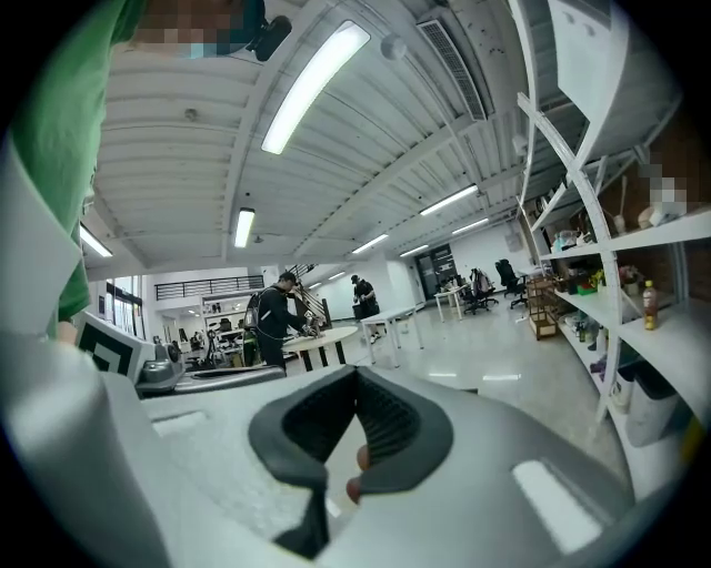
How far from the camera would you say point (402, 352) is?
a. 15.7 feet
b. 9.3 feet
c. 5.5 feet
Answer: b.
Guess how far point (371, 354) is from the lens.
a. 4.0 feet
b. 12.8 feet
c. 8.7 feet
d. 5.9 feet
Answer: c.
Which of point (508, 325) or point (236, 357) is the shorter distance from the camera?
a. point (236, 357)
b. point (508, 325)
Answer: b.
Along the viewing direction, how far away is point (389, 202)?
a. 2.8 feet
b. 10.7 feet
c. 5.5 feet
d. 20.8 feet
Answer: b.
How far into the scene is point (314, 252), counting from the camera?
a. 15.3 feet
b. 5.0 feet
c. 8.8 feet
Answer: a.
